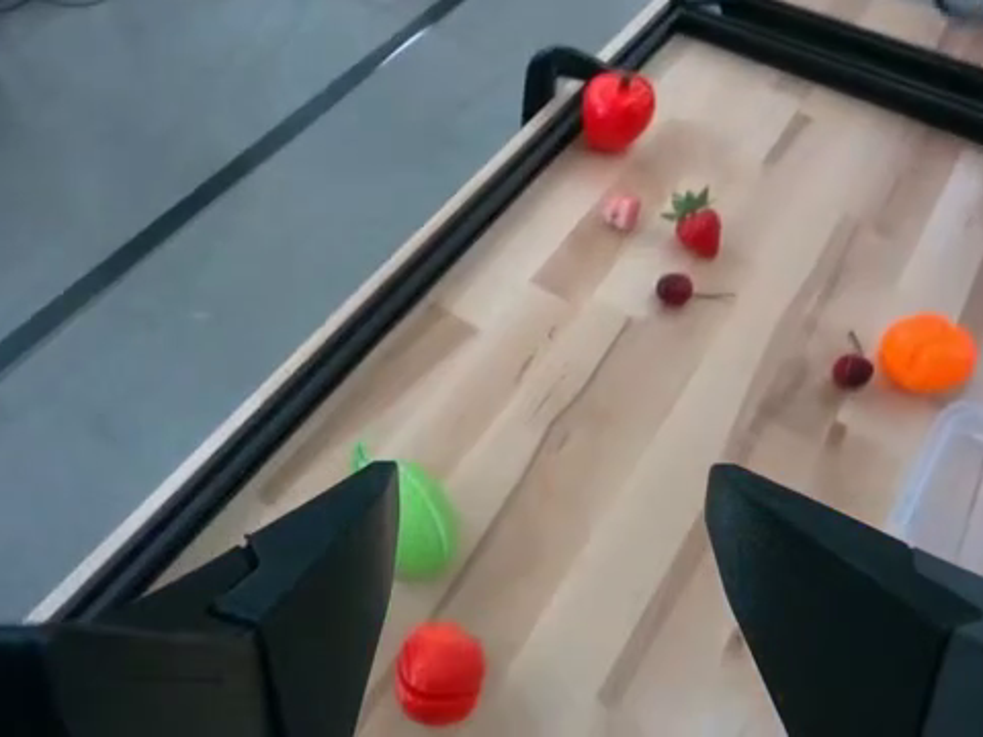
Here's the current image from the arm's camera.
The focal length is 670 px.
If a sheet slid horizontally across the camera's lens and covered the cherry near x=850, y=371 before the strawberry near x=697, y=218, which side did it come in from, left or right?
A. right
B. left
A
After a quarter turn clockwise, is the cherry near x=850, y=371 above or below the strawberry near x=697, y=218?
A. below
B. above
A
